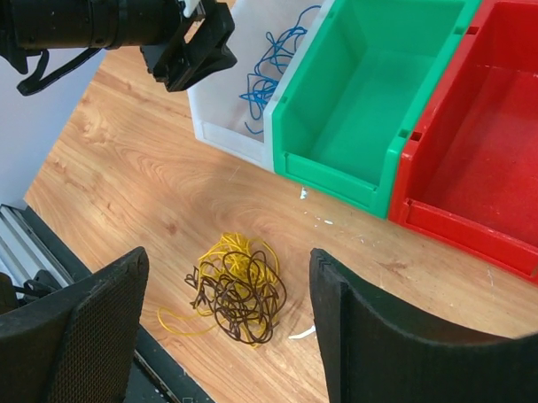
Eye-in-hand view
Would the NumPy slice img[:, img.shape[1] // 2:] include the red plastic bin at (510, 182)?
Yes
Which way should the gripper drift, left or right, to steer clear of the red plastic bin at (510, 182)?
Left
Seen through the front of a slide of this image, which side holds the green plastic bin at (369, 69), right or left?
Right
